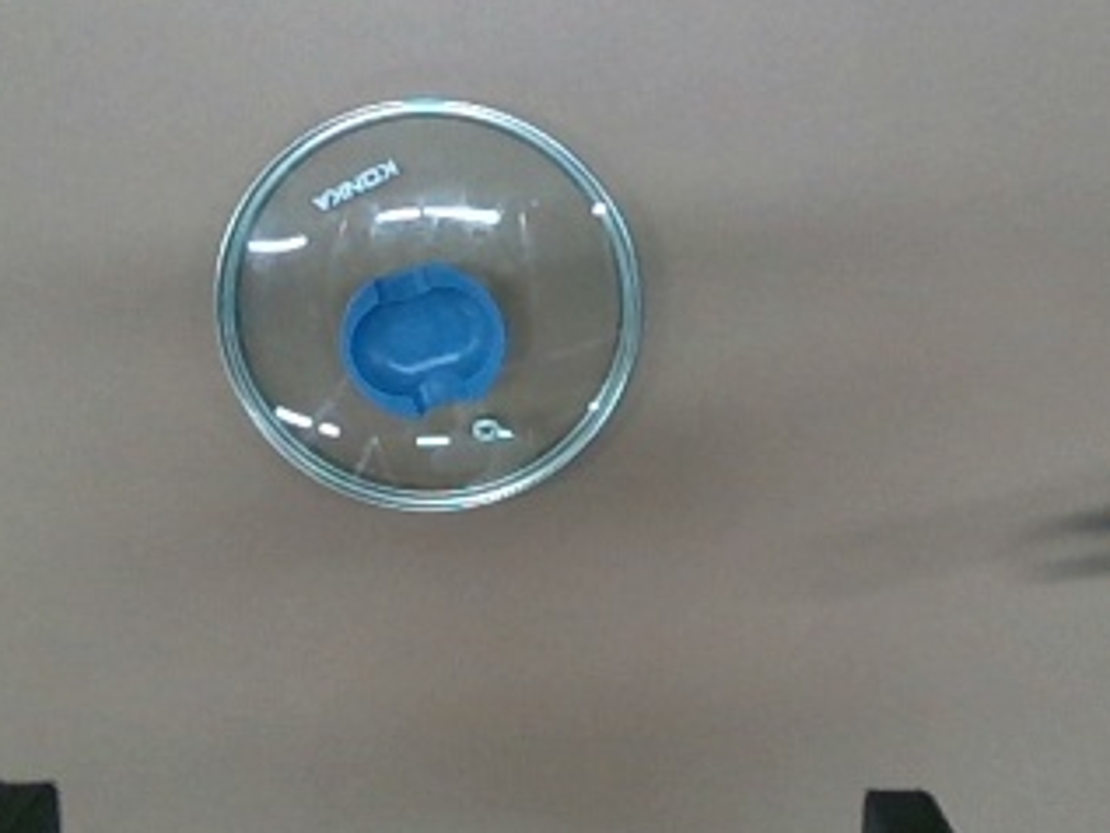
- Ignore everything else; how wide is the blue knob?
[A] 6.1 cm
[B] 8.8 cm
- A
